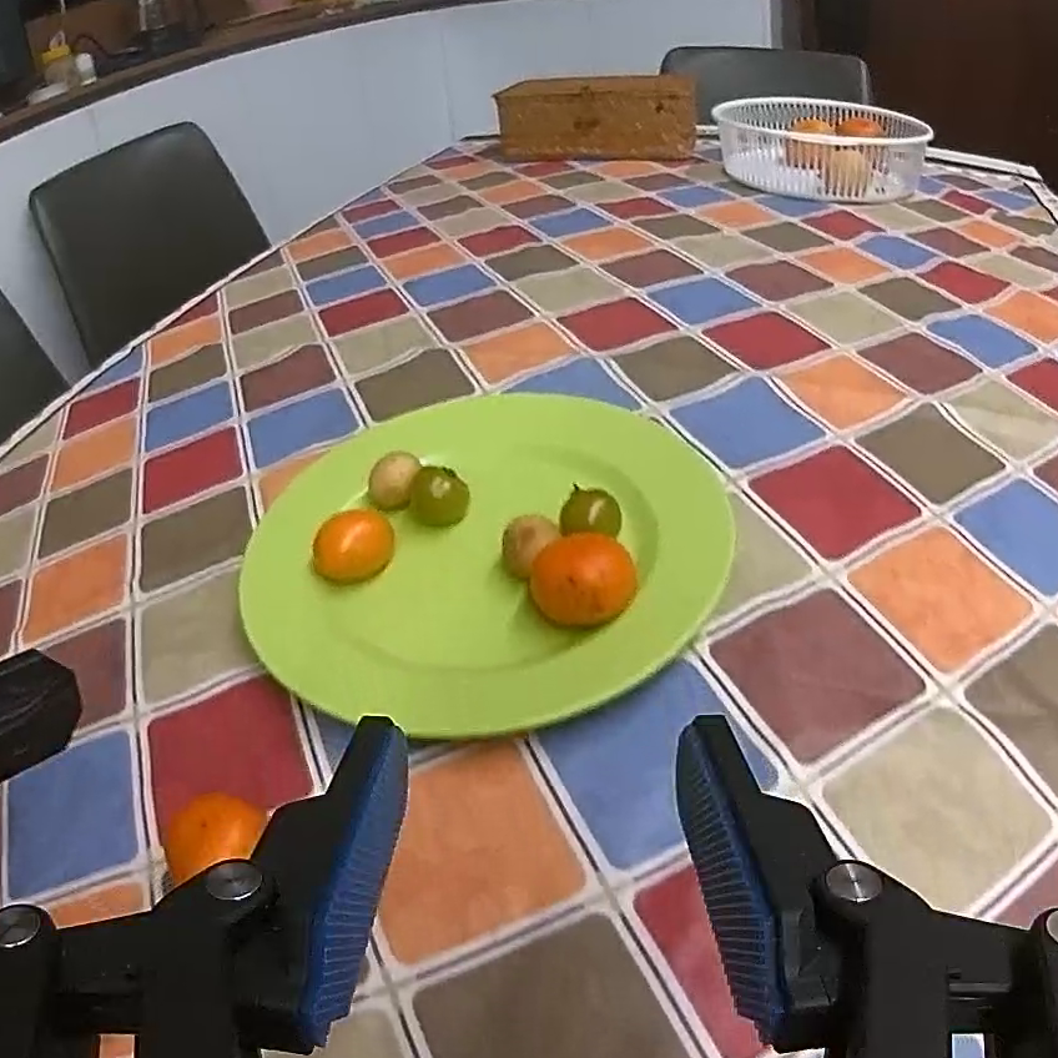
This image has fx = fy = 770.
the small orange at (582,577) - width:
41 mm
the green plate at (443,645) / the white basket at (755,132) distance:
669 mm
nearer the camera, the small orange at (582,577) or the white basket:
the small orange
